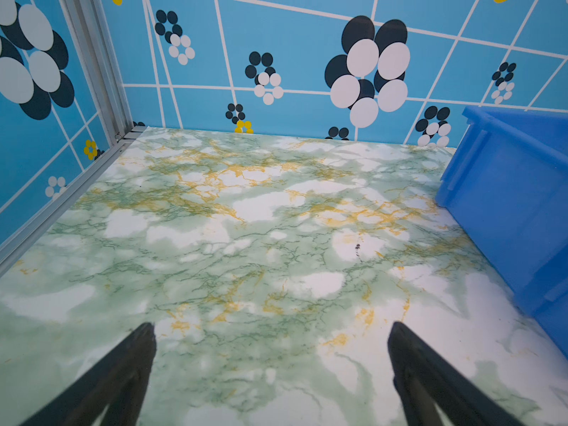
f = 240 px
Could you estimate how far the bin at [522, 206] is from the camera, in centimetres?
21.5cm
Is the bin sitting left or right of the fingertips?
right
